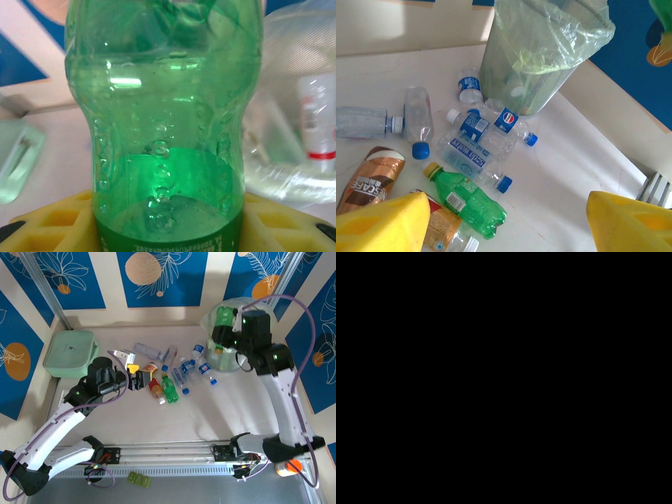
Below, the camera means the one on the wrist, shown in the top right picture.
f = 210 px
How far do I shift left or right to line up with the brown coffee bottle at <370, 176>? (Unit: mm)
199 mm left.
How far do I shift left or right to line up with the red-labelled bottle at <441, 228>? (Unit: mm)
93 mm left.
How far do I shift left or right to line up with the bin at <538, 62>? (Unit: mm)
65 mm right.
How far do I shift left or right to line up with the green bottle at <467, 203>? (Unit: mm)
63 mm left.
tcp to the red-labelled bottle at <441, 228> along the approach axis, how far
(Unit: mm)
Approx. 130 mm.
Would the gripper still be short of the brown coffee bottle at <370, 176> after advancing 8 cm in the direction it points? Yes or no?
Yes.
